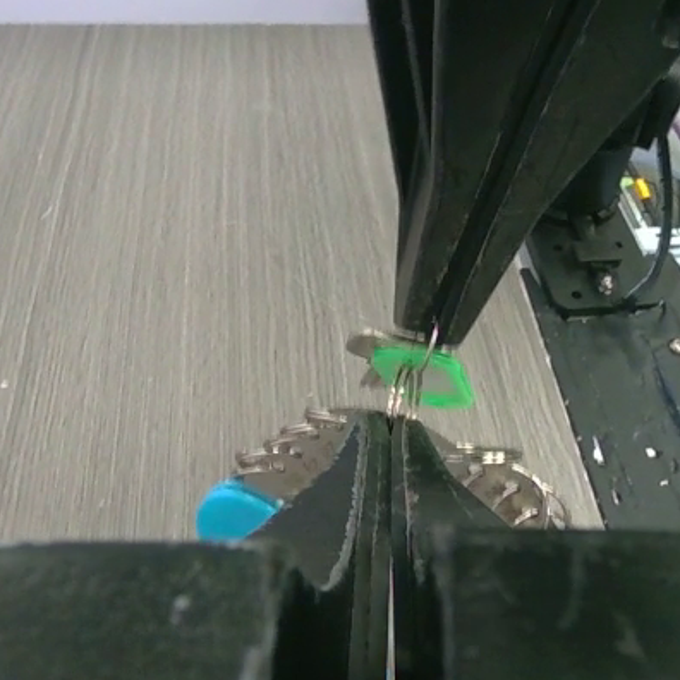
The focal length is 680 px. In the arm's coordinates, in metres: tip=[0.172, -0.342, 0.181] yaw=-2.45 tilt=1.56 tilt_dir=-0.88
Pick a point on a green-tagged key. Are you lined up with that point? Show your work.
Green-tagged key: at (445, 385)
Where the gripper would land if it went straight down: (375, 645)
Error right in the picture ≈ 0.013 m
Error up in the picture ≈ 0.011 m
Picture right, in the arm's axes = (cos(yaw), sin(yaw)) = (cos(-2.45), sin(-2.45)) = (-0.770, -0.638)
Picture up, in the arm's axes = (-sin(yaw), cos(yaw)) = (0.638, -0.770)
Move = error right × picture right + error up × picture up = 0.013 × (-0.770, -0.638) + 0.011 × (0.638, -0.770) = (-0.003, -0.017) m
New position = tip + move = (0.172, -0.342) + (-0.003, -0.017) = (0.169, -0.359) m
Length of the move = √((-0.003)² + (-0.017)²) = 0.017 m
Lined up (within 0.02 m)? 0.017 < 0.02, so yes
